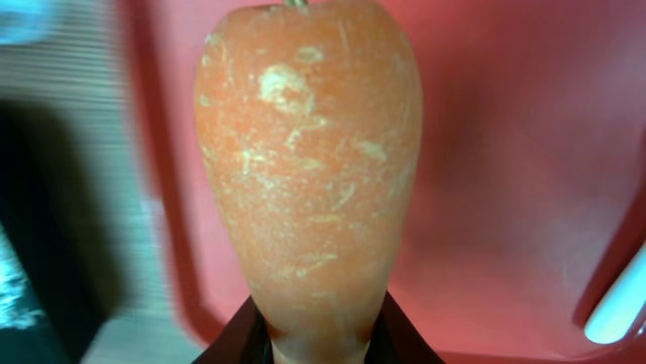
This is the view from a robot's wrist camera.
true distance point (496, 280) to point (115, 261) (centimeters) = 23.3
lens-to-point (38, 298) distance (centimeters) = 17.4
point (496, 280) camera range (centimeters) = 18.8
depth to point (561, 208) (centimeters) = 16.6
